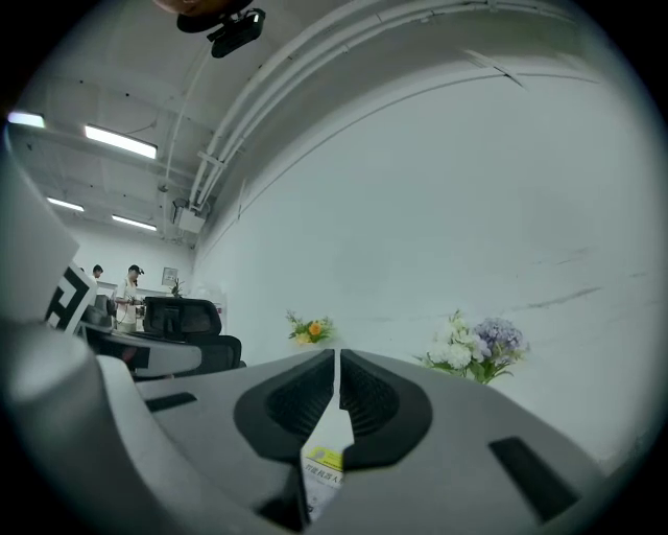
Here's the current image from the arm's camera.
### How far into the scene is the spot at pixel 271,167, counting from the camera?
~138.1 centimetres.

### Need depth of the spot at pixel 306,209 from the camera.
~85.6 centimetres.

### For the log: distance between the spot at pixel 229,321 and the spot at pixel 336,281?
~131.6 centimetres.

